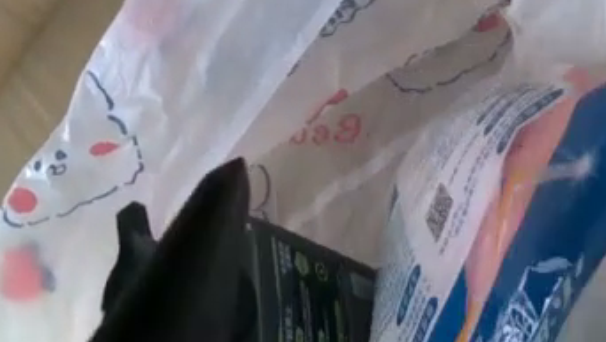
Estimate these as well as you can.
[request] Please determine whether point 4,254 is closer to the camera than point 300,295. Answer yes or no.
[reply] no
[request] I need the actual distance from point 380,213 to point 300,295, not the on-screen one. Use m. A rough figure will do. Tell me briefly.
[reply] It comes to 0.07 m.
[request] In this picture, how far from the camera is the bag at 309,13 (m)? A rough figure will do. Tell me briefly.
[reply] Depth: 0.19 m.
